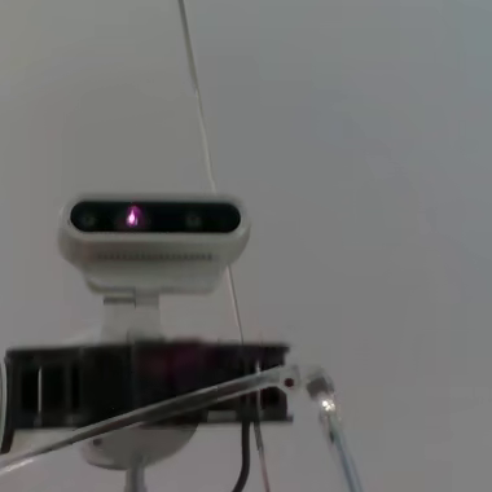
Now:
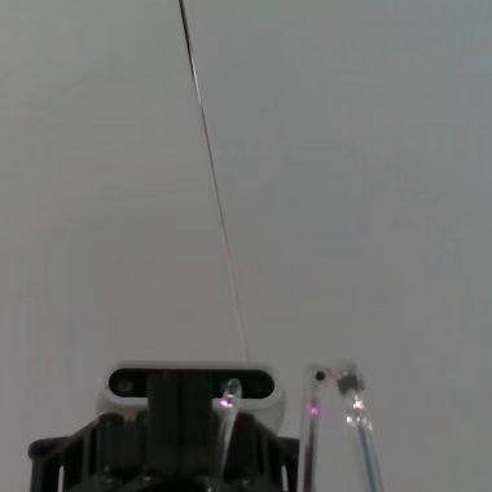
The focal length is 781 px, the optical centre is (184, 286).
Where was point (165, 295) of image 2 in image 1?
[134, 168]
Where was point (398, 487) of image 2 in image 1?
[362, 355]
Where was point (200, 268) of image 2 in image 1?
[170, 140]
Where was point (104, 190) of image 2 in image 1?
[69, 56]
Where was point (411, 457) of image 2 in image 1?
[376, 327]
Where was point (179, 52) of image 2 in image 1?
out of view
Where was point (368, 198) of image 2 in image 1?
[345, 65]
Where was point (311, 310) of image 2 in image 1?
[283, 182]
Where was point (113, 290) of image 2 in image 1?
[81, 163]
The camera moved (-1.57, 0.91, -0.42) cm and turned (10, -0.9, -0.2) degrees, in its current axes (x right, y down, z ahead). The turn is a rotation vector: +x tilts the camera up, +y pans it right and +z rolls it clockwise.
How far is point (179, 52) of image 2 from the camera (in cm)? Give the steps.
Match in image 1: out of view, so can't triangulate
Estimated depth ≈ 77.8 cm
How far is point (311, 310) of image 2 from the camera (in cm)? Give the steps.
Match in image 1: (283, 182)
Lens distortion: small
With the camera's turn undone = (283, 182) rotated by (-10, 0.9, 0.2) degrees = (295, 319)
Shift in x = 295 - 311 = -16 px
Pixels from centre = 295 - 184 = 111 px
Depth = (focal length · move right - pixels from centre · move ahead) / shift = (781 · (-1.57) - 111 · (-0.42)) / (-16) = (-1226.17 - (-46.62)) / (-16) = -1179.55 / (-16) = 73.7 cm
